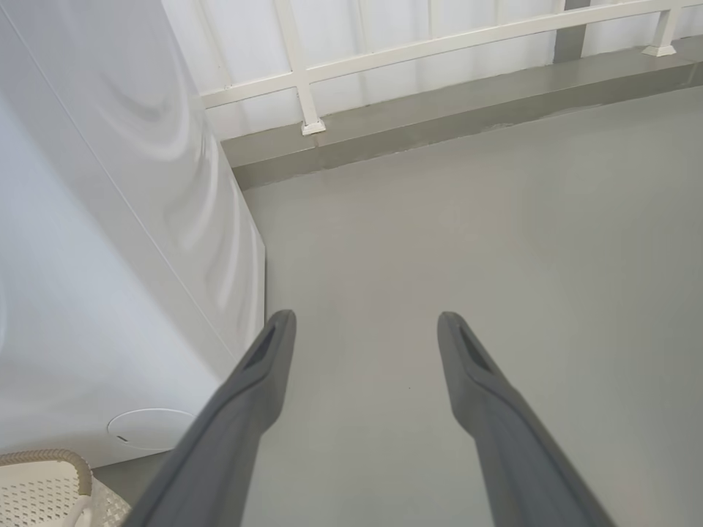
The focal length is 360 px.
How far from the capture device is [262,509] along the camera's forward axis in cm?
40.7

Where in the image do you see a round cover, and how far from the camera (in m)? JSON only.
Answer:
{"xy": [151, 427], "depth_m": 0.417}

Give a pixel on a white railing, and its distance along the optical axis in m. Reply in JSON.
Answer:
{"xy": [400, 52], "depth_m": 1.068}

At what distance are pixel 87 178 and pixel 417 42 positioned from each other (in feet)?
3.459

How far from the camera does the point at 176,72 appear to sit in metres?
0.529

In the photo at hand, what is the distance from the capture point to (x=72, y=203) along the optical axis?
0.246 meters

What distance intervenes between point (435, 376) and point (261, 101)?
3.367ft

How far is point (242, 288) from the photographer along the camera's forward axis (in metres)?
0.557

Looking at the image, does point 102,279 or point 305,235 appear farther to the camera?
point 305,235

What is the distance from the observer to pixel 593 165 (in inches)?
33.38

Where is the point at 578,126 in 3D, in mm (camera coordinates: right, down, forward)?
(625, -376, 1005)

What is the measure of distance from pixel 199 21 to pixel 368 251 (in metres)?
0.788

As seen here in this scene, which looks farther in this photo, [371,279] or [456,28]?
[456,28]

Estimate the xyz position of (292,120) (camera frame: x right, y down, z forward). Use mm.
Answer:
(-196, -466, 1217)

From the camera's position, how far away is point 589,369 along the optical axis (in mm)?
466

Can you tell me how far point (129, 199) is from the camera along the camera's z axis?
1.015 feet

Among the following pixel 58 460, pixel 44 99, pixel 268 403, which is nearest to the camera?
pixel 268 403

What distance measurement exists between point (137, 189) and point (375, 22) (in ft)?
3.238

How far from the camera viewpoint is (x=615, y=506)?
1.109 ft
